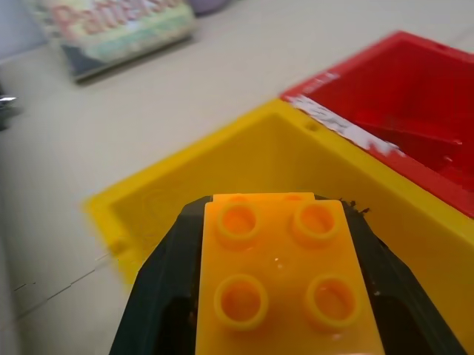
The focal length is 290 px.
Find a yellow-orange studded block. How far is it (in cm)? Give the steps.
Position in the image: (282, 288)
Edge pixels: (201, 274), (361, 274)
Span in pixels = 361 - 201 = 160 px
True span ≈ 3.5 cm
Depth = focal length * true span / span in pixels = 290 * 3.5 / 160 = 6.3 cm
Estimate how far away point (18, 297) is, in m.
0.188
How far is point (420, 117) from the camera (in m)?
0.217
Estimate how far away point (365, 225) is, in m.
0.075
